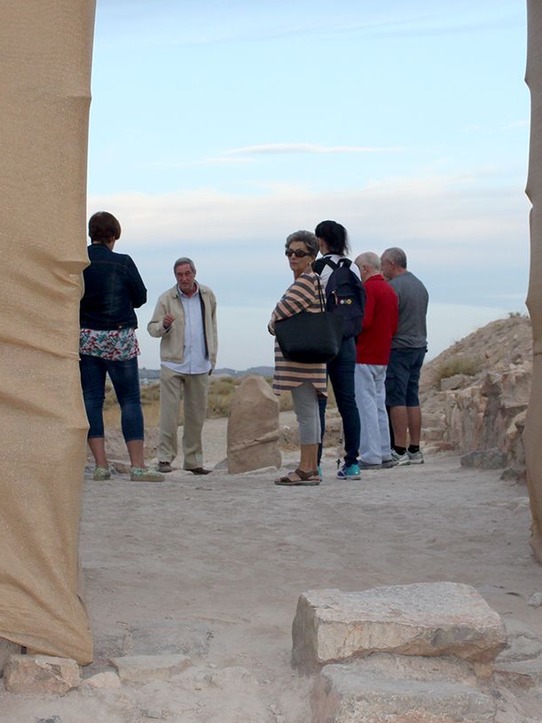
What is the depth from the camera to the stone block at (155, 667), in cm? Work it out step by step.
Edge pixels: (113, 667), (190, 663)
Actual size across the view ≈ 26.1 cm
Apparent size = √((190 - 113)² + (667 - 663)²) = 77 px
Focal length ≈ 1110 px
Depth = focal length × actual size / apparent size = 1110 × 26.1 / 77 = 376.2 cm
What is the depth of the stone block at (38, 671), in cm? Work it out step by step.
Edge pixels: (3, 674), (81, 676)
Actual size across the view ≈ 24.7 cm
Apparent size = √((81 - 3)² + (676 - 674)²) = 78 px
Depth = focal length × actual size / apparent size = 1110 × 24.7 / 78 = 351.5 cm
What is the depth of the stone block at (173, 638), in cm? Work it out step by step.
Edge pixels: (124, 637), (212, 640)
Actual size across the view ≈ 31.9 cm
Apparent size = √((212 - 124)² + (640 - 637)²) = 88 px
Depth = focal length × actual size / apparent size = 1110 × 31.9 / 88 = 402.4 cm
